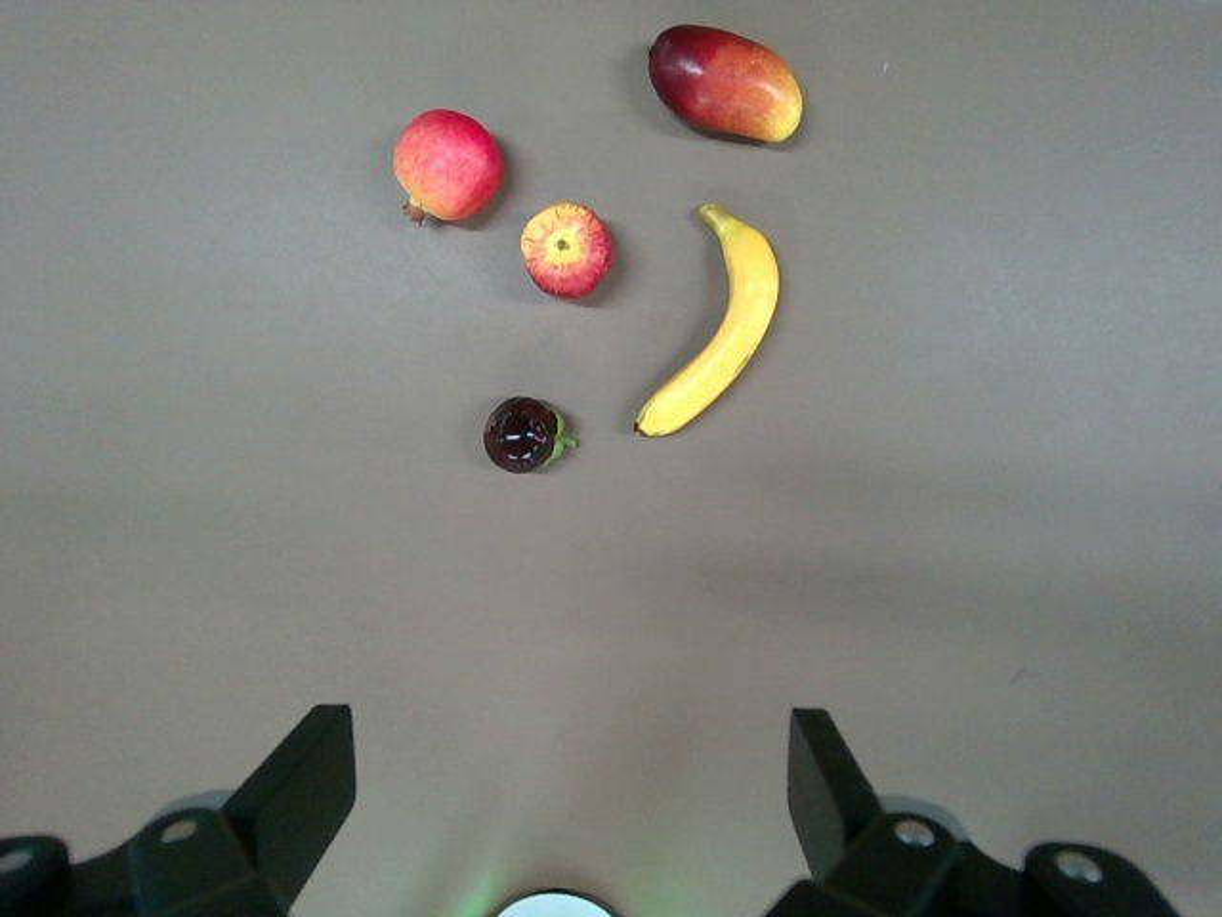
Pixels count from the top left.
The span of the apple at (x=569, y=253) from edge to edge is 6.7 cm.
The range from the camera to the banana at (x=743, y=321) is 57.7 cm.
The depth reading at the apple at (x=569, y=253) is 54.7 cm.
